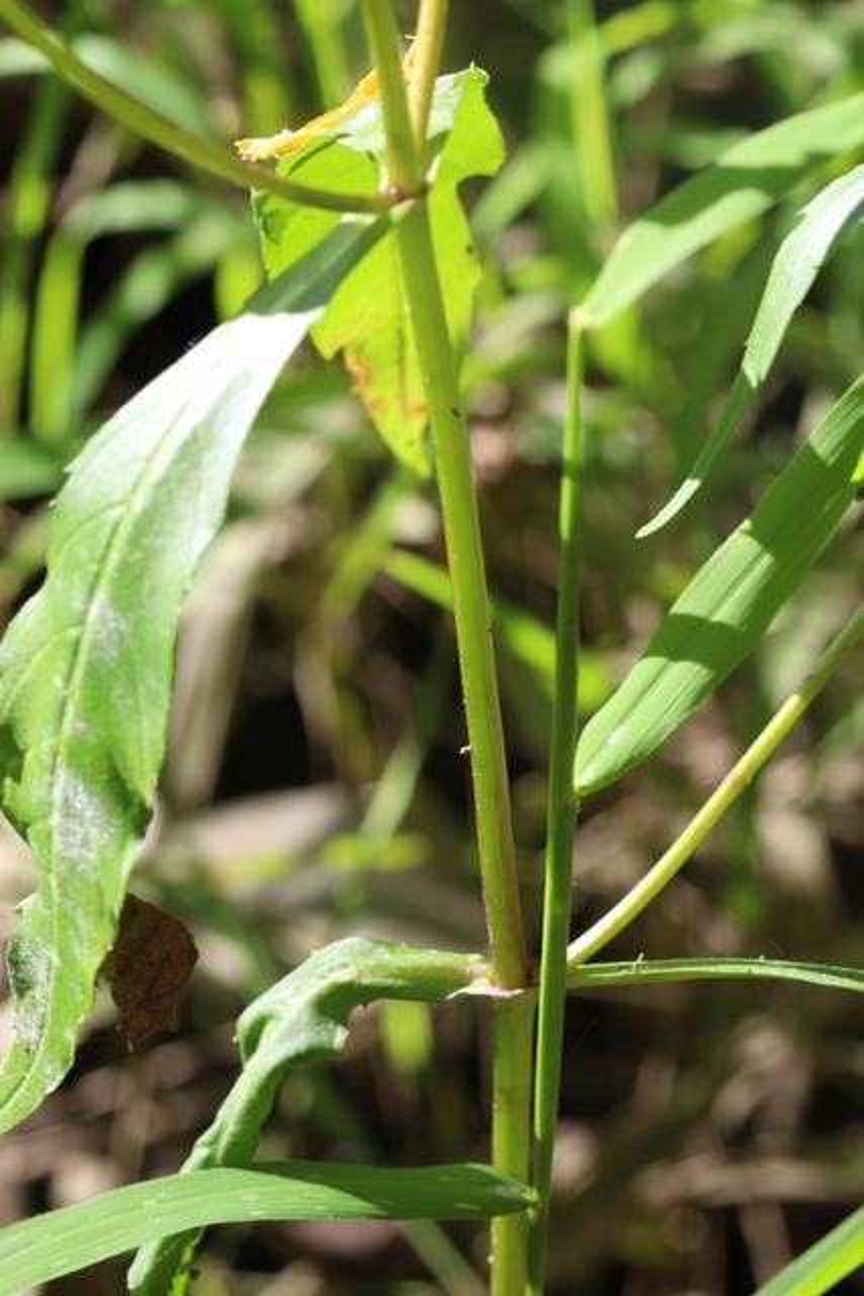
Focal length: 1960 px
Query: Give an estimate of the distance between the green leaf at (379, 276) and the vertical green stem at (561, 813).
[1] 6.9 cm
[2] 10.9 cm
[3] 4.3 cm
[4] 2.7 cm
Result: 1
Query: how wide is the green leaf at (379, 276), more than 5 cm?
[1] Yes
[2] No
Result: 2
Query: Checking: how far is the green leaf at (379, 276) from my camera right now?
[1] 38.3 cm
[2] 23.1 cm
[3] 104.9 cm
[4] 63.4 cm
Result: 2
